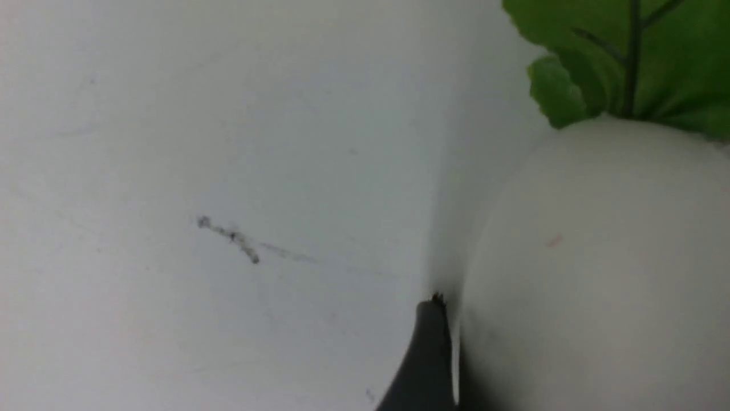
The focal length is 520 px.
| the radish seen at 599,274 distance to camera | 3.4in. |
| Euclidean distance the radish seen at 599,274 to the surface at 421,99 | 2.2in. |
| the surface at 476,315 observed depth | 4.0in. |
| distant one of the surface at 663,83, the surface at 76,378 | The surface at 76,378. |
